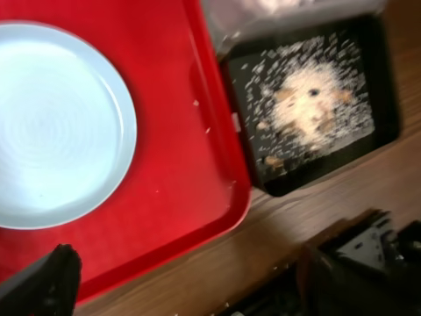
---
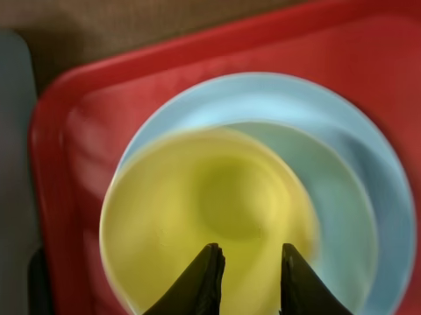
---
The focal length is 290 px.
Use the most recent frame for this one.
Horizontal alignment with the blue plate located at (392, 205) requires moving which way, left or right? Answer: It's right for the blue plate located at (392, 205).
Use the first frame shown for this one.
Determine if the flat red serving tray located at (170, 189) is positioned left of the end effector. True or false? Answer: true
